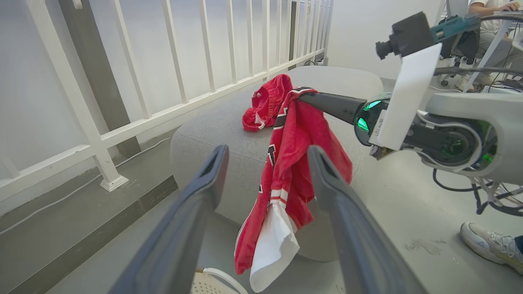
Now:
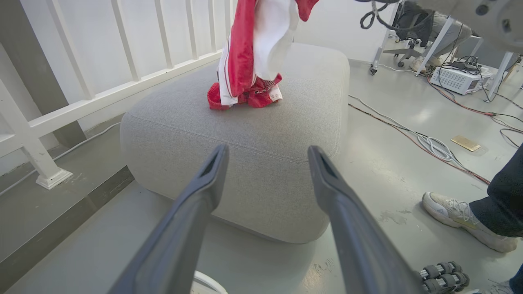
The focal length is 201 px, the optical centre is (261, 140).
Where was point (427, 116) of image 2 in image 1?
hidden
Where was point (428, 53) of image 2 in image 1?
[475, 70]
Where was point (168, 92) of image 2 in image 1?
[211, 115]
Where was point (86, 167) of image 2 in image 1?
[140, 174]
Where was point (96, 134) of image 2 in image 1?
[149, 147]
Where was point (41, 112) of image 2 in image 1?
[108, 129]
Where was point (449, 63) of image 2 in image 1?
[501, 81]
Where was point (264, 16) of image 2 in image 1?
moved
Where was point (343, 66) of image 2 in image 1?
[374, 87]
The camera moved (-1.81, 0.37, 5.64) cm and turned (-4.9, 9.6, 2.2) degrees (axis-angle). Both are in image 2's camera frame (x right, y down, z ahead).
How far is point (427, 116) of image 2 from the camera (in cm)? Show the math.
Match in image 1: hidden, so can't triangulate
Estimated depth ≈ 136.9 cm
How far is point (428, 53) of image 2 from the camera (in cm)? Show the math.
Match in image 1: (475, 70)
Lens distortion: too large to triangulate
Estimated depth ≈ 211.8 cm
